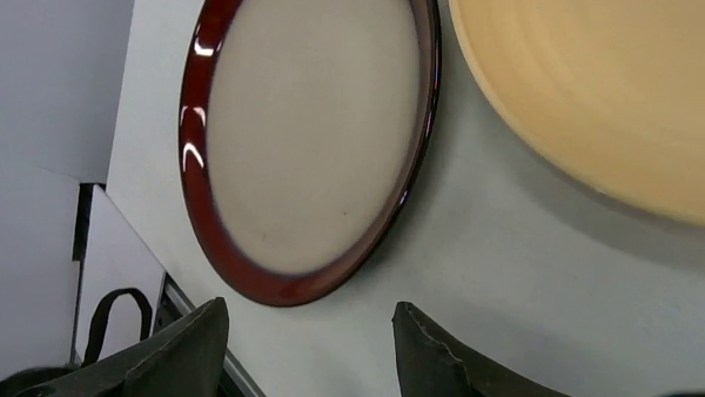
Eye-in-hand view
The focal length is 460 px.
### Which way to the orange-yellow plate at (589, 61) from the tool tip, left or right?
Easy: right.

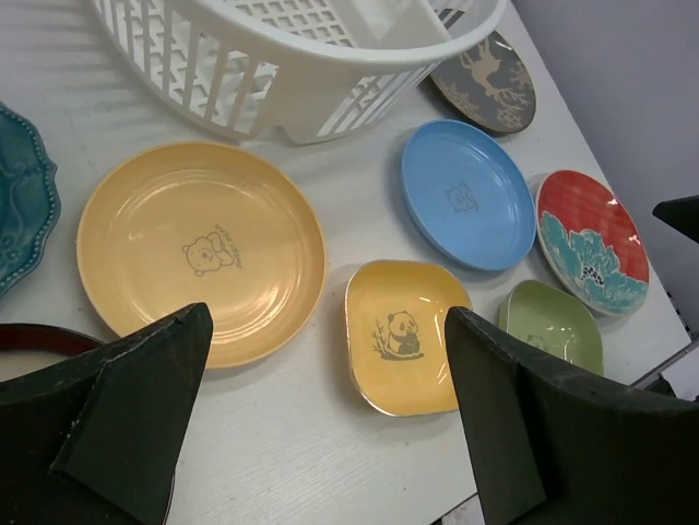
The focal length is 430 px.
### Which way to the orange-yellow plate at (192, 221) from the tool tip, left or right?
Easy: left.

